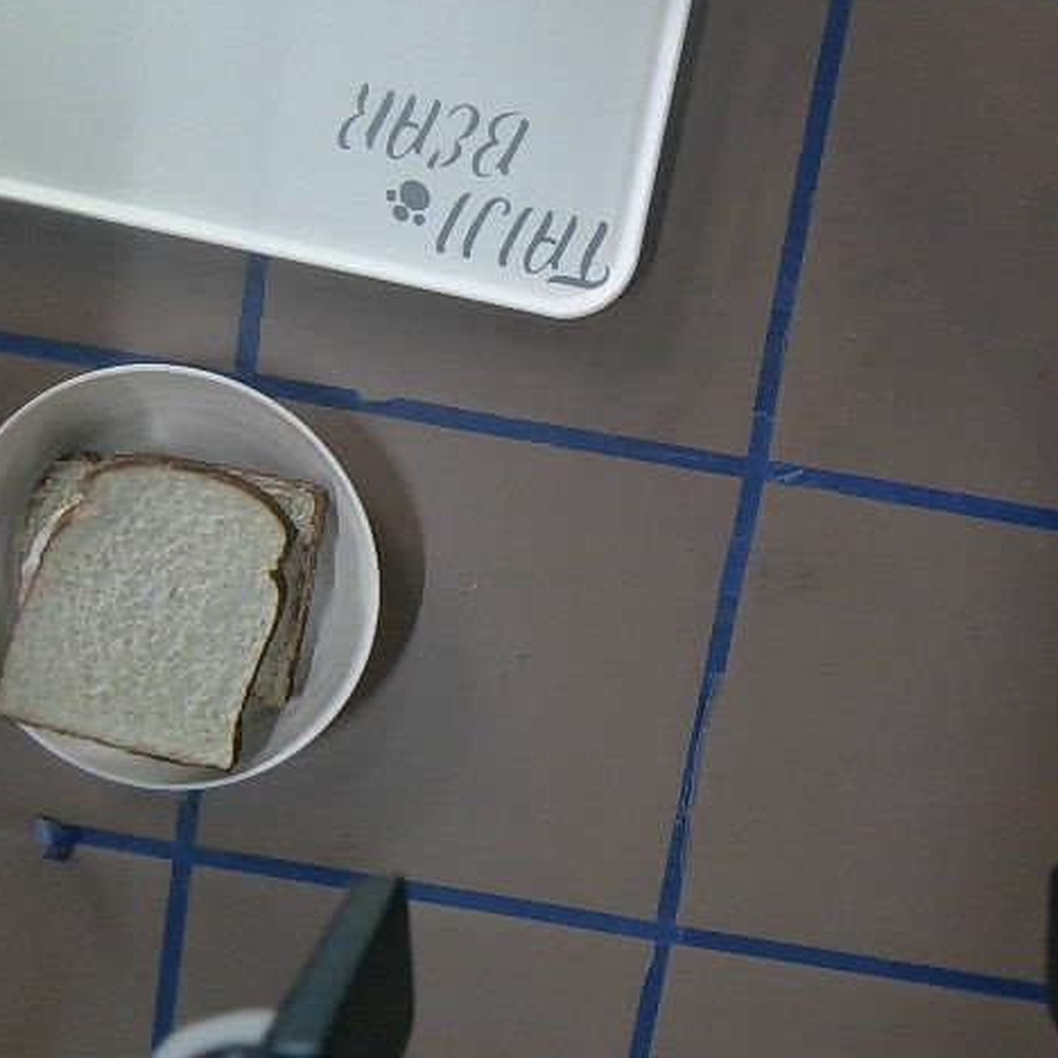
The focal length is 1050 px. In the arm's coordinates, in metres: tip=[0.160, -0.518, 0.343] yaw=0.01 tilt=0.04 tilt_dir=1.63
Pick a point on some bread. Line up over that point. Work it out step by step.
Bread: at (154, 600)
Where the gripper would land: (673, 582)
Error right in the image ≈ -0.233 m
Error up in the image ≈ 0.002 m
Image right, in the arm's axes = (cos(yaw), sin(yaw)) = (cos(0.01), sin(0.01)) = (1.000, 0.010)
Image up, in the arm's axes = (-sin(yaw), cos(yaw)) = (-0.010, 1.000)
Move = error right × image right + error up × image up = -0.233 × (1.000, 0.010) + 0.002 × (-0.010, 1.000) = (-0.233, 0.000) m
Target = tip + move = (0.160, -0.518) + (-0.233, 0.000) = (-0.073, -0.518) m
Length of the move = √((-0.233)² + 0.000²) = 0.233 m
Lined up before moving (within 0.02 m)? 0.233 ≥ 0.02, so no
